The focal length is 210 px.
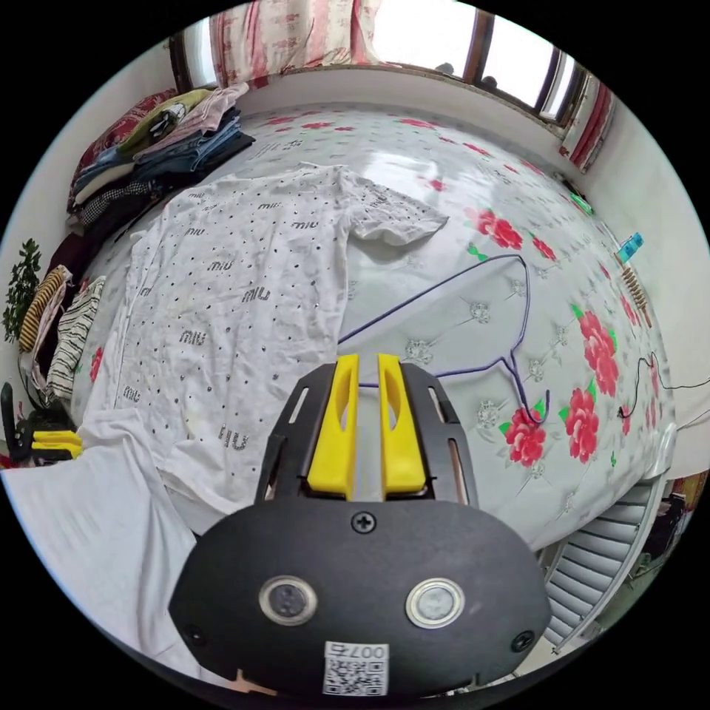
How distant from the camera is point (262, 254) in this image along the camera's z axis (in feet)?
0.864

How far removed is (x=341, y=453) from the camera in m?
0.067

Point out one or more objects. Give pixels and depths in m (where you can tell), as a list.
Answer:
- white tee (237, 296): 0.246 m
- flowered bed (473, 192): 0.373 m
- thin purple wire hanger (510, 318)

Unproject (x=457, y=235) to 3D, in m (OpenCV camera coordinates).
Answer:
(0.182, -0.223, 0.305)

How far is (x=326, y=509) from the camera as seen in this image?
46 millimetres

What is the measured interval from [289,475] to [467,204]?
0.557m

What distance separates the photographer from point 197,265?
0.879ft

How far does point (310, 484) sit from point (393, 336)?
20.1cm

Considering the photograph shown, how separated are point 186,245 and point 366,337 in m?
0.387

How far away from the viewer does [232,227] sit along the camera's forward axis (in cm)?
29.7

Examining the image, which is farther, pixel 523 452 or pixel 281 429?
pixel 523 452

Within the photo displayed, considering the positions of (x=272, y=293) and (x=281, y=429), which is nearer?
(x=281, y=429)

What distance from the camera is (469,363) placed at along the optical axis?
0.232 m

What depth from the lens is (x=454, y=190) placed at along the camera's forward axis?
0.365m

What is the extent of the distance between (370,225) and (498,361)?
265mm

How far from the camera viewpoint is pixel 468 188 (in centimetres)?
37.9

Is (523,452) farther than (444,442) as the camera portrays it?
Yes

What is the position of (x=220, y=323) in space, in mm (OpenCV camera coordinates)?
(-176, -48, 233)
